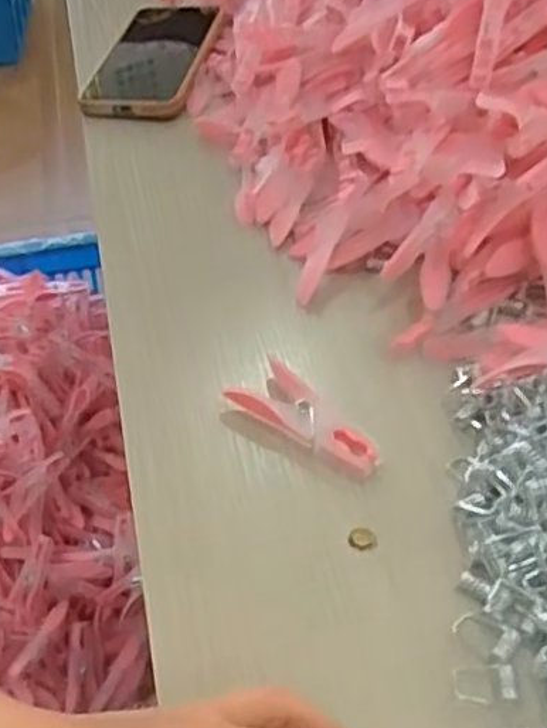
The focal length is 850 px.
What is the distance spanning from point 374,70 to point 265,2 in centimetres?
13.4

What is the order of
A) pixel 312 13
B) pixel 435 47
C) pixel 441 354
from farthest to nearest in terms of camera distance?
pixel 312 13
pixel 435 47
pixel 441 354

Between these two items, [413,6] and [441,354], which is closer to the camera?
[441,354]

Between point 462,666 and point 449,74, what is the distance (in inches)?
13.14

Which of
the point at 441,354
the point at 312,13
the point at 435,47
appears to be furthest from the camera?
the point at 312,13

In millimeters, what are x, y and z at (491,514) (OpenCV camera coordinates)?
(88, 64, 363)

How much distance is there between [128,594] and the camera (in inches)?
29.36

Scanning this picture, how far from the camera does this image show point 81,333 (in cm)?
91.6

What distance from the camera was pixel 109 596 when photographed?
2.431 ft

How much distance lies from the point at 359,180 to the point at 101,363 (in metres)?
0.473

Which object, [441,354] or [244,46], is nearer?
[441,354]

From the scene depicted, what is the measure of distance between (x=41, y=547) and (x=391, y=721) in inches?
13.08

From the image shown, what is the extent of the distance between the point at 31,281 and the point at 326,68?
1.697ft

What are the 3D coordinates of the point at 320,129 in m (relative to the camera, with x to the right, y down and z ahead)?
(0.026, -0.145, 0.561)

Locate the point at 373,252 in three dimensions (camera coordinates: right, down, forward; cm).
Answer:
(5.2, -5.9, 48.7)

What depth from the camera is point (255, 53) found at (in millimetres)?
596

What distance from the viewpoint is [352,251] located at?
49.2 cm

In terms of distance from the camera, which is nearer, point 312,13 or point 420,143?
point 420,143

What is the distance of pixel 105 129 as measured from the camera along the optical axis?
0.608 metres

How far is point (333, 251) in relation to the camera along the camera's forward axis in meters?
0.482

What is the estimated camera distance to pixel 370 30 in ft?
1.796

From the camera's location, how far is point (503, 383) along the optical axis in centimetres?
40.2

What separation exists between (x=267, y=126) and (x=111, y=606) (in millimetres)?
443
